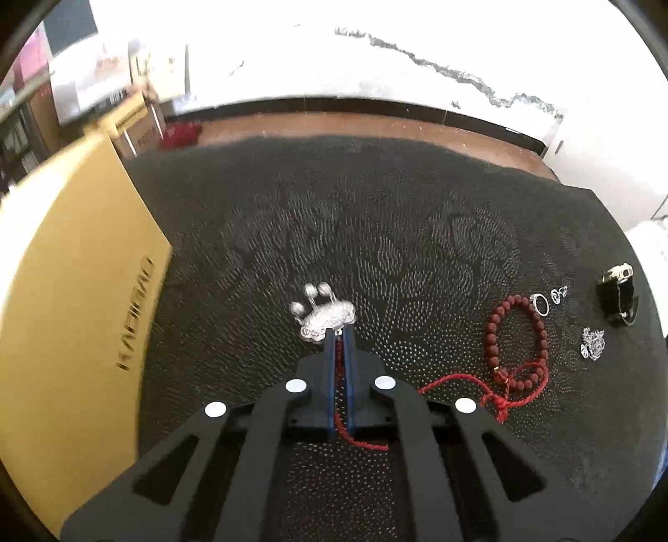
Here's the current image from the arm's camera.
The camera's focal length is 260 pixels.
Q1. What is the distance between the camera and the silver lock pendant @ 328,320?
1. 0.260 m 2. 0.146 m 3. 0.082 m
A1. 2

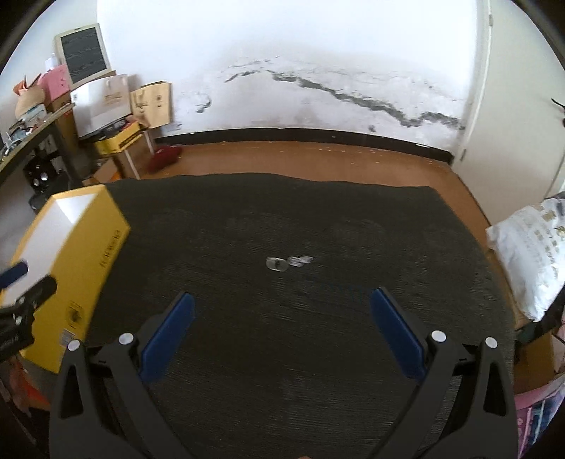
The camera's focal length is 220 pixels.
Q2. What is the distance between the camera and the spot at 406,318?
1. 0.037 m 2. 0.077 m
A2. 2

